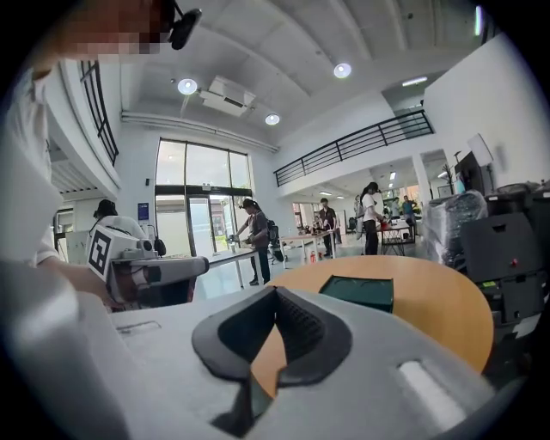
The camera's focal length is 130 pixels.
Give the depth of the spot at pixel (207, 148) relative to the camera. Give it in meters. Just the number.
4.0
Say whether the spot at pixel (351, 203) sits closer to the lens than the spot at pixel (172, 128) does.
Nope.
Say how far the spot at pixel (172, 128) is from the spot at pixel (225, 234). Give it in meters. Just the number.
3.9
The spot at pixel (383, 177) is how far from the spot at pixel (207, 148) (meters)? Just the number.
6.8
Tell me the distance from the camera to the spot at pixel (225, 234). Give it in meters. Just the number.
4.3
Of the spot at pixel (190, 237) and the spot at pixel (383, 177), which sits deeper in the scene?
spot at pixel (383, 177)
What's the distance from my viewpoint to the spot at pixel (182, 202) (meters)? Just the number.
3.4
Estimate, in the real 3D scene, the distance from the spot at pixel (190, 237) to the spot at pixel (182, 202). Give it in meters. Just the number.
1.1
